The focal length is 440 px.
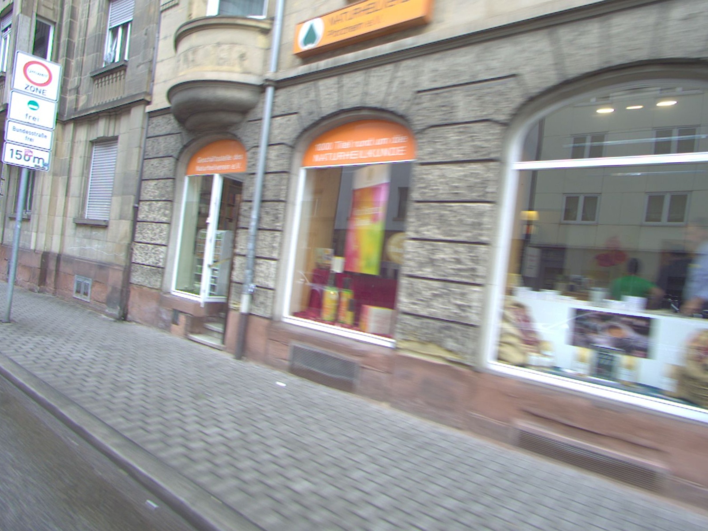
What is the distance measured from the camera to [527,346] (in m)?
4.16

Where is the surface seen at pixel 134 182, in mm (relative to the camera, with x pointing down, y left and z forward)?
(-1519, 4167, 8477)

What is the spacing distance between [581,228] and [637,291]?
3.13 m

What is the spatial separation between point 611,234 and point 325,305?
17.6 ft

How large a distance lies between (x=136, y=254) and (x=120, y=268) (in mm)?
520

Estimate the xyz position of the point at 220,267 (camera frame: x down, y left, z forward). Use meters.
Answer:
(0.04, 2.34, 7.71)

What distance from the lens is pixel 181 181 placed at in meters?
7.81

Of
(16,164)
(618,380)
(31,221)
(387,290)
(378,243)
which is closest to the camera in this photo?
(618,380)

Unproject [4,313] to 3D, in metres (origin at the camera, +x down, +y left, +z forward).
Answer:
(0.83, 6.29, 8.01)

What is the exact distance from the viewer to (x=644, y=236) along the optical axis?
741 centimetres

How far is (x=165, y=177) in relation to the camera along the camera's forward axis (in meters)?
7.91

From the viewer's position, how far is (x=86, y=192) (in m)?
10.3

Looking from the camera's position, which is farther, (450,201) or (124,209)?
(124,209)

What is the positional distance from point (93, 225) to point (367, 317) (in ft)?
23.7

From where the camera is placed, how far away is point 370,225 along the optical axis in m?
5.60

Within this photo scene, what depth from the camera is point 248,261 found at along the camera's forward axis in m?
6.09

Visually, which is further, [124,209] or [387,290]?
[124,209]

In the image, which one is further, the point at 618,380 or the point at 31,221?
the point at 31,221

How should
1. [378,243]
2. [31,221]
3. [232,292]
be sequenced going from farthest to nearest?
[31,221]
[232,292]
[378,243]

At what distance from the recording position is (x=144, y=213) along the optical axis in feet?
27.2

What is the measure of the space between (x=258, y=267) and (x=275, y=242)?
430 millimetres

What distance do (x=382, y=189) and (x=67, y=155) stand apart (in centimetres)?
903

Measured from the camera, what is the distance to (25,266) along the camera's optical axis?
37.1ft
